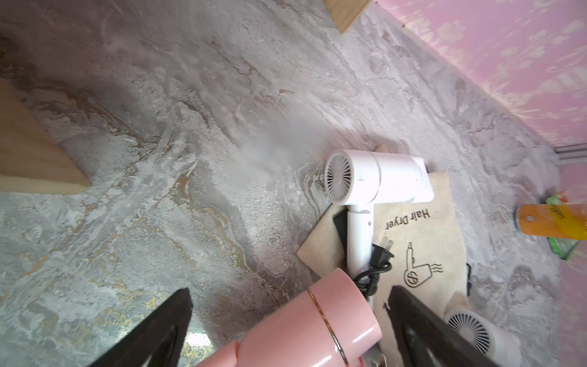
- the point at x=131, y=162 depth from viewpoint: 209mm
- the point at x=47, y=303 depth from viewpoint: 178mm
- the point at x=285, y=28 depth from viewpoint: 290mm
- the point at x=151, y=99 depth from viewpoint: 220mm
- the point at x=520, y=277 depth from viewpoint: 469mm
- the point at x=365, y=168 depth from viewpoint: 239mm
